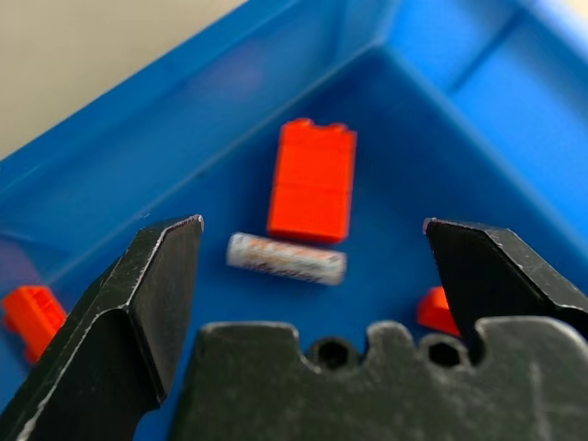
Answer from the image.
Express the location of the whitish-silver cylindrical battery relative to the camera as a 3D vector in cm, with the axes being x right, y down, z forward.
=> (-1.8, 1.5, 16.4)
